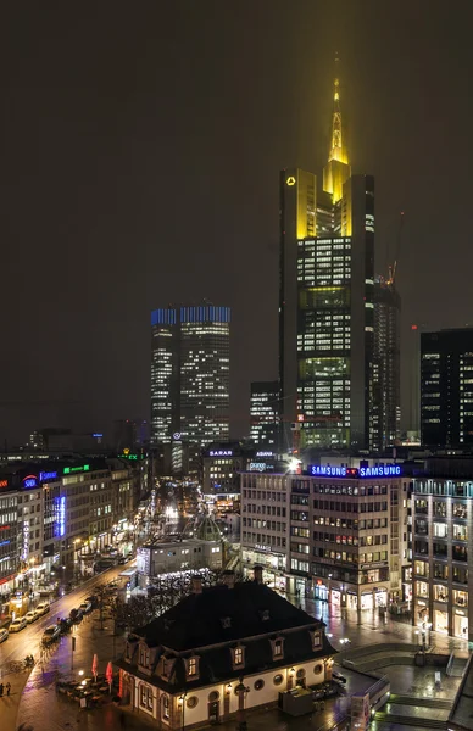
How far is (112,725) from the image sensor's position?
58.0m

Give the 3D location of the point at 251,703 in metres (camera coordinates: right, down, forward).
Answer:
(1.27, 28.30, 61.03)

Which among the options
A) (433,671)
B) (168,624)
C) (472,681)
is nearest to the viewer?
(472,681)

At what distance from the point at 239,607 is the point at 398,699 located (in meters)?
17.1

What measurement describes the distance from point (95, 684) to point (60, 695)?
3.17 meters

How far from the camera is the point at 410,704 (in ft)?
217

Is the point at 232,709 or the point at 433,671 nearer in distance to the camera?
the point at 232,709

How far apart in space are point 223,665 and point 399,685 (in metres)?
21.1

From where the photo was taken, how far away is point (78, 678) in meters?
69.1

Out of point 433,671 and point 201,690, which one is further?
point 433,671

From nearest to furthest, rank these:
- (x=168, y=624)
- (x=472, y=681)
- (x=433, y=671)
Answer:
(x=472, y=681)
(x=168, y=624)
(x=433, y=671)

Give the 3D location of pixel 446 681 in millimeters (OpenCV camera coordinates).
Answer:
(20504, 30845, 71125)

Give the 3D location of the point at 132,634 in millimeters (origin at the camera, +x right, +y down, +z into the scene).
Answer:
(-9122, 23526, 63844)

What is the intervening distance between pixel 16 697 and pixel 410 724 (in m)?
34.8

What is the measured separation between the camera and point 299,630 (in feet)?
218

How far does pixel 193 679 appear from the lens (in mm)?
58219

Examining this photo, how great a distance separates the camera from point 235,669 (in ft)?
199

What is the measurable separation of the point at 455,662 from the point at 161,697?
34294 millimetres

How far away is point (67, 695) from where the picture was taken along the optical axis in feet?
211

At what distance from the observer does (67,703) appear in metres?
62.8

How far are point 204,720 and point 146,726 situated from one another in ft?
15.0

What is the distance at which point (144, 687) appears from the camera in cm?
6025

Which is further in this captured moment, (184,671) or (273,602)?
(273,602)
